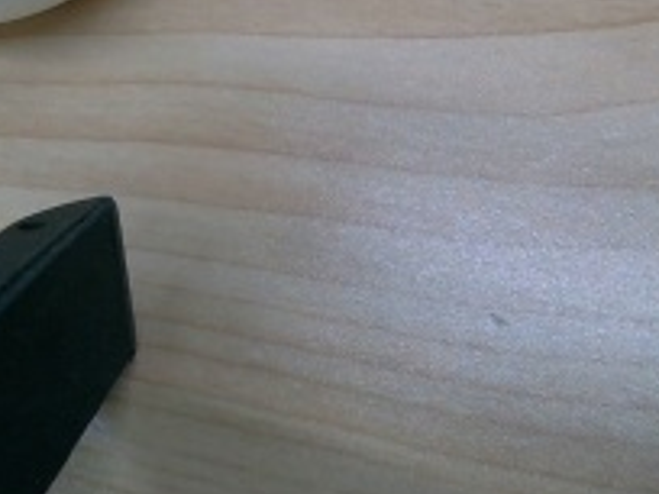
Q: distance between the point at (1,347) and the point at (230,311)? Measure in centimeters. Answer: Best guess: 3.7 centimeters.
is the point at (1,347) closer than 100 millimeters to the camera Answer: yes
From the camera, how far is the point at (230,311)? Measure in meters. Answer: 0.101 meters.
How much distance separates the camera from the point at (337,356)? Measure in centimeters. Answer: About 9.8 centimeters from the camera.
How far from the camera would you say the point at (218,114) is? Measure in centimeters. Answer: Its depth is about 11.4 centimeters.
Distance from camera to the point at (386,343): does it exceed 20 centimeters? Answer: no
